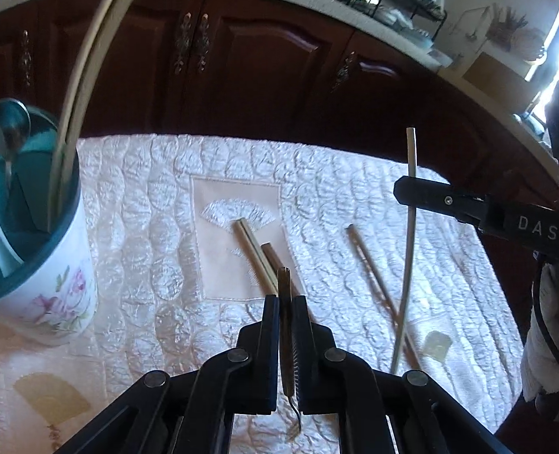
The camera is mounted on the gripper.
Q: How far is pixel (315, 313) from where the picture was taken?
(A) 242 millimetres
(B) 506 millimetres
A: (A)
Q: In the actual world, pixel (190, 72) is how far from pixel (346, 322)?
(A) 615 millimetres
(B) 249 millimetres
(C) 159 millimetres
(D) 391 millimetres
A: (A)
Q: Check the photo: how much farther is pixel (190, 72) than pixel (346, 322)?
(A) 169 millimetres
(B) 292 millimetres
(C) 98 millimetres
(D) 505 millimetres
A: (B)
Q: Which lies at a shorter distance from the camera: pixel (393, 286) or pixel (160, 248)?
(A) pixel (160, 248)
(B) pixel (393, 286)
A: (A)
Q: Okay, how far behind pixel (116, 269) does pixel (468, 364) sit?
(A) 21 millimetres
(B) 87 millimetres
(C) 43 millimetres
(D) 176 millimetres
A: (C)
